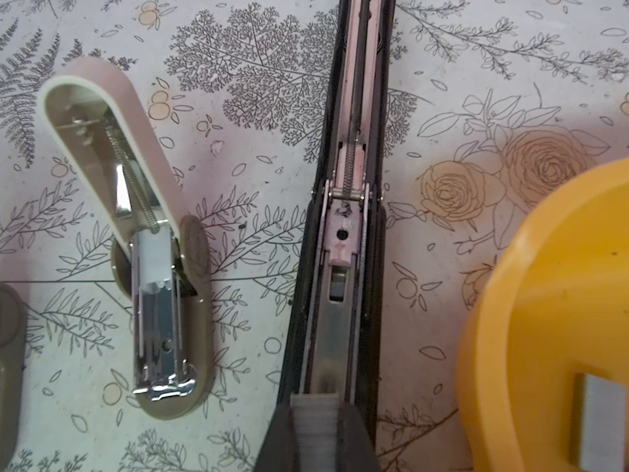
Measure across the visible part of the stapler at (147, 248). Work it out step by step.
True size ≈ 10.8 cm
Opposite edges: (83, 57), (199, 403)
Size in the image = √((199 − 83)² + (403 − 57)²) = 365 px
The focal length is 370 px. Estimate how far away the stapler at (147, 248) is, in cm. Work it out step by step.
Distance from the camera = focal length × true size / size in the image = 370 × 10.8 / 365 = 10.9 cm
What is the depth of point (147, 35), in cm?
20.0
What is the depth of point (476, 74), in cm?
17.6
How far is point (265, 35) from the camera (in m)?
0.19
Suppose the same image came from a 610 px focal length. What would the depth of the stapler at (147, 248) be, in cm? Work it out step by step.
Distance from the camera = focal length × true size / size in the image = 610 × 10.8 / 365 = 18.0 cm
